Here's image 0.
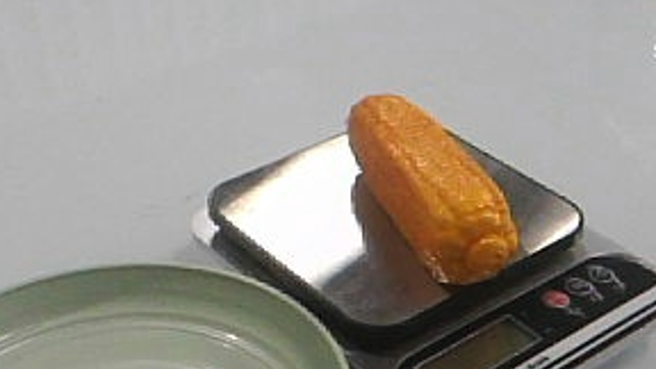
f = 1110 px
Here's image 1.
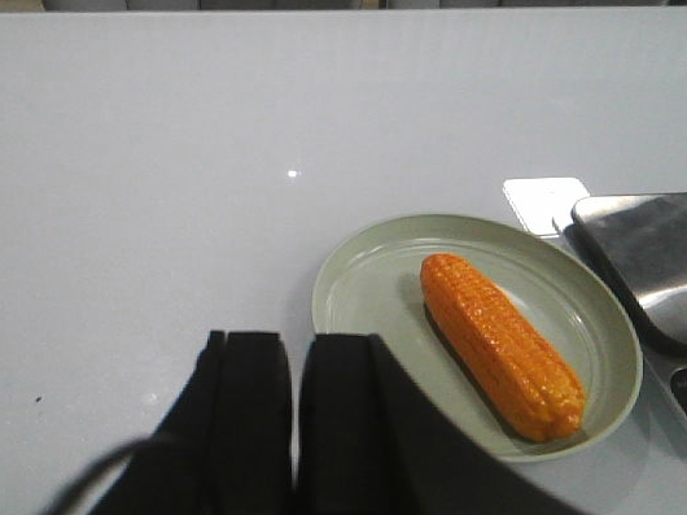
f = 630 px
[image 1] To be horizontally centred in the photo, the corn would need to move left.
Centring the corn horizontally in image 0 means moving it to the left.
